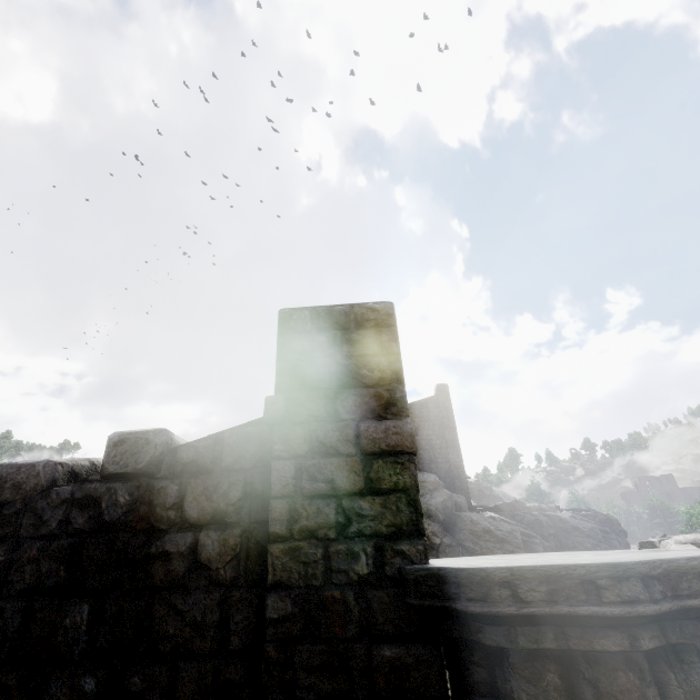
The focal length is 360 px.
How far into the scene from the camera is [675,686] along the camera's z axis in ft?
6.54

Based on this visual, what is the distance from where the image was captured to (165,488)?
3500 mm

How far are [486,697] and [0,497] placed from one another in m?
4.70

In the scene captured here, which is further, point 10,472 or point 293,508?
point 10,472

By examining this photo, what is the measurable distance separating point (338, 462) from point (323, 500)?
0.34 metres

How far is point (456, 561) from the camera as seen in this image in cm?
293

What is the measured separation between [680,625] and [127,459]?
14.8ft

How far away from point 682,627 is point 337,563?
2170 mm

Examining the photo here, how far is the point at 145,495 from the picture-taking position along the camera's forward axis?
349 cm

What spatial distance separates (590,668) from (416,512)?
4.36 feet

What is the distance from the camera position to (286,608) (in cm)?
271

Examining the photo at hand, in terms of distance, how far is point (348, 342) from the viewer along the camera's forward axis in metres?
3.75

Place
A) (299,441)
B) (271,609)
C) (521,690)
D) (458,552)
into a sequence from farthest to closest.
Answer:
(458,552), (299,441), (271,609), (521,690)

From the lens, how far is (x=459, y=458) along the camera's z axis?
115ft

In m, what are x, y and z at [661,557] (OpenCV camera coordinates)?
(1.82, 1.22, 2.06)

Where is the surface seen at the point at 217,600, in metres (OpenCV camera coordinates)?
(-1.13, 2.15, 3.02)

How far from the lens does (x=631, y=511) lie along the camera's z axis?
244ft

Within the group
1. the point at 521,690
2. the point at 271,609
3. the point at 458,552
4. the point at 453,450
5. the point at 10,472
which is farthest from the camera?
the point at 453,450

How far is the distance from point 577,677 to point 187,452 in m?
3.50

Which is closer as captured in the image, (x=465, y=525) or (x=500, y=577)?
(x=500, y=577)

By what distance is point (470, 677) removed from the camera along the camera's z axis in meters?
2.37

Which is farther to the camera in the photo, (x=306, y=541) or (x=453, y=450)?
(x=453, y=450)

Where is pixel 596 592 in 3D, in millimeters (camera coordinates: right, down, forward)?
(1332, 1321, 1910)
